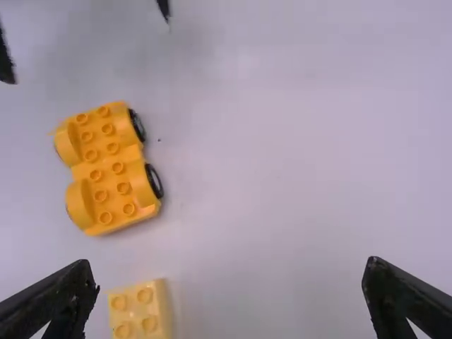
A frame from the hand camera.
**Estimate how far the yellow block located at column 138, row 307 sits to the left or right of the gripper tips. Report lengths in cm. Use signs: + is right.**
-5

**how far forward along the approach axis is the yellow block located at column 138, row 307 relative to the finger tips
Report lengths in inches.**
2

